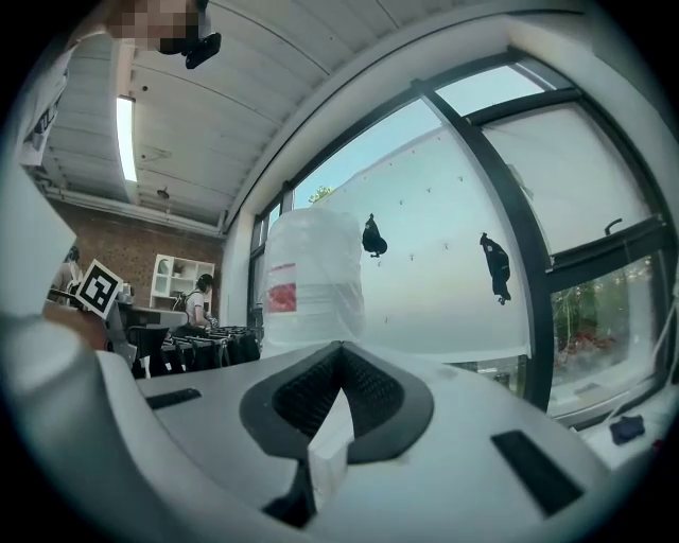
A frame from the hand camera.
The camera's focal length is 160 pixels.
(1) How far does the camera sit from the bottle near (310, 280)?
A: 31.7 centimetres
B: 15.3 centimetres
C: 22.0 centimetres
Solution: A
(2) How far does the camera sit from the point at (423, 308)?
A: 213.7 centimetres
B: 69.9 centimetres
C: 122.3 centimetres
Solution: B
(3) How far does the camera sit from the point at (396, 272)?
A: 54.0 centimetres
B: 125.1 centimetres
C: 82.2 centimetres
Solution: C
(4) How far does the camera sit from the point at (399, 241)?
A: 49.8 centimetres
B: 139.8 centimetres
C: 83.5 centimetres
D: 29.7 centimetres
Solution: C
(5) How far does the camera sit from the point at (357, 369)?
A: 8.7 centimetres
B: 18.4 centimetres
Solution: A
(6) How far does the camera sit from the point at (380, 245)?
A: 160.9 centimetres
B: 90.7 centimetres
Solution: B
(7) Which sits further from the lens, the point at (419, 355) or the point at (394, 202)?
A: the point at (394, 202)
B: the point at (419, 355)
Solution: A
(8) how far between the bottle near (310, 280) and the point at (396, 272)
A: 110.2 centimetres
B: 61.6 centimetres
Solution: B
